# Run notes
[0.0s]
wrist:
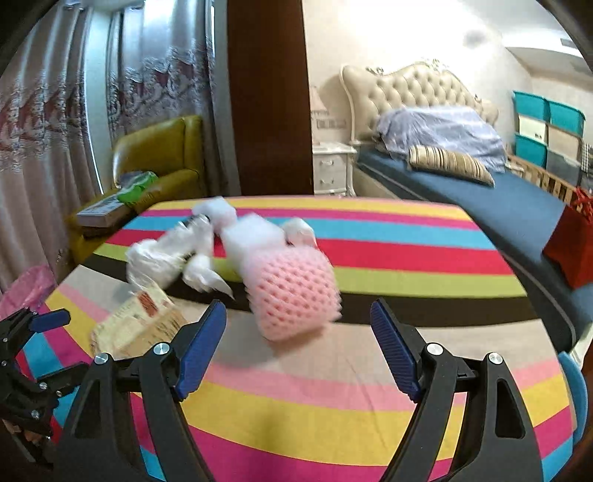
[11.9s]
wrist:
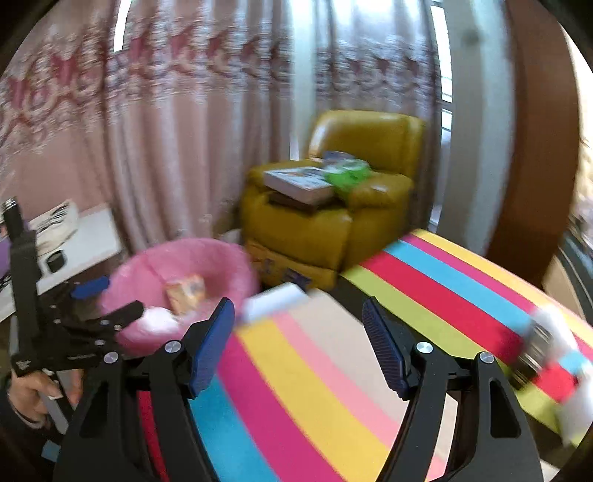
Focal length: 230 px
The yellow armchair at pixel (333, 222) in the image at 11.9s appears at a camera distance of 1.010 meters.
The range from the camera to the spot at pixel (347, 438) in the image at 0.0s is 0.113 meters.
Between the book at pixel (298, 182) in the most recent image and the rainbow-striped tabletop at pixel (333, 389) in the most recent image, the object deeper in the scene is the book.
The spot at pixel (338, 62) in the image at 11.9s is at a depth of 1.434 meters.
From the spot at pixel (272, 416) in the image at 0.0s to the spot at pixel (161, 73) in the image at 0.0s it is 2.217 meters.
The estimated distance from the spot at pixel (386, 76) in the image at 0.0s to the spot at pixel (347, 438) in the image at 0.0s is 2.188 meters.
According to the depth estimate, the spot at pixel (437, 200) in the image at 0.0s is 0.909 meters from the camera.
